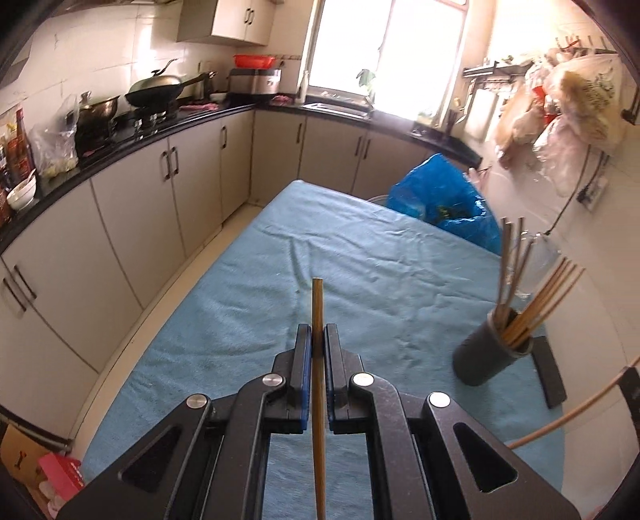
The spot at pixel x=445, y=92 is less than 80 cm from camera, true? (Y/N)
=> N
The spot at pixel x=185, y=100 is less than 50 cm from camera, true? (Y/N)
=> N
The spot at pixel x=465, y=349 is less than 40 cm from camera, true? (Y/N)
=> Y
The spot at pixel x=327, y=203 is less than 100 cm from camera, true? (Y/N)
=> Y
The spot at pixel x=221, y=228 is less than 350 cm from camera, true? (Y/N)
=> Y
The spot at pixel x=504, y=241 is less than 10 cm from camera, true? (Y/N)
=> N
